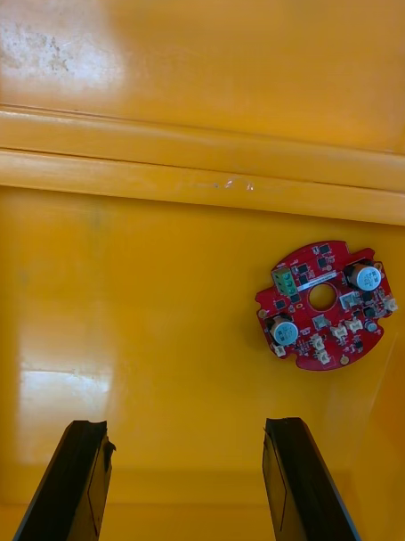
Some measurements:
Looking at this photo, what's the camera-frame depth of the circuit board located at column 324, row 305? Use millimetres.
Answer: Estimated at 243 mm.
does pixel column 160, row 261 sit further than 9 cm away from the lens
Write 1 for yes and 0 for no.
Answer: 1
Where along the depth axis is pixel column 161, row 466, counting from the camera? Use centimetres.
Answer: It's 28.7 cm away.
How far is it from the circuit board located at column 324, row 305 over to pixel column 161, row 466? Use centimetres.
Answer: Around 18.6 cm, point to point.
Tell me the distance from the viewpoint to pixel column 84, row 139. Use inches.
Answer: Roughly 5.6 in from the viewpoint.
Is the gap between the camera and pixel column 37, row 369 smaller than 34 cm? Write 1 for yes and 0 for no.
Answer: 1
